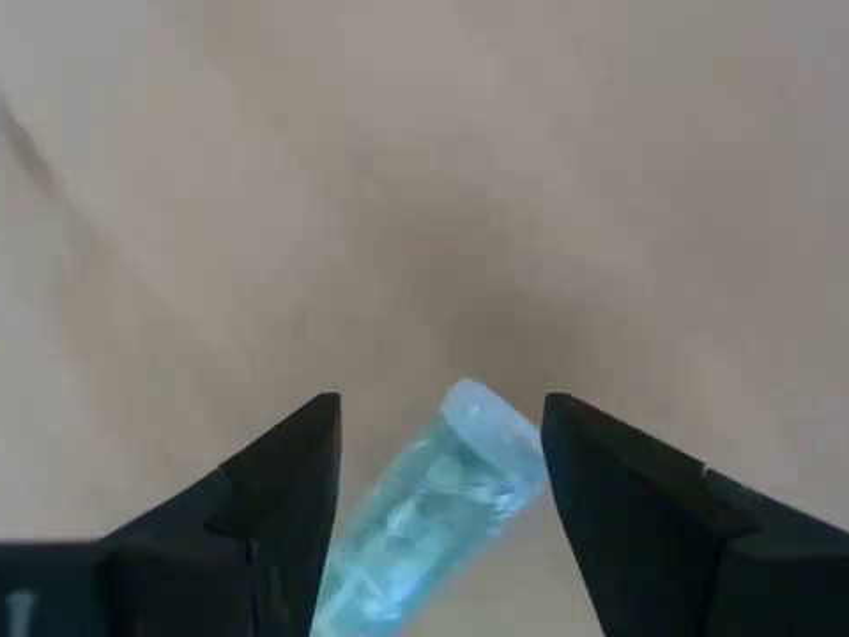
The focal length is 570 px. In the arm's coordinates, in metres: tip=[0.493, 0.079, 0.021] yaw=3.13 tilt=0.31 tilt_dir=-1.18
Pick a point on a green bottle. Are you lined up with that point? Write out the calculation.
Green bottle: pixel (428, 505)
Going straight down, the gripper lands at: (462, 385)
Offset right in the picture ≈ -0.008 m
Offset up in the picture ≈ -0.027 m
Picture right, in the arm's axes = (cos(yaw), sin(yaw)) = (cos(3.13), sin(3.13)) = (-1.000, 0.012)
Picture up, in the arm's axes = (-sin(yaw), cos(yaw)) = (-0.012, -1.000)
Move = offset right × picture right + offset up × picture up = -0.008 × (-1.000, 0.012) + (-0.027) × (-0.012, -1.000) = (0.008, 0.027) m
Target = tip + move = (0.493, 0.079) + (0.008, 0.027) = (0.501, 0.106) m
Length of the move = √(0.008² + 0.027²) = 0.028 m
Lined up (within 0.02 m)? 0.028 ≥ 0.02, so no
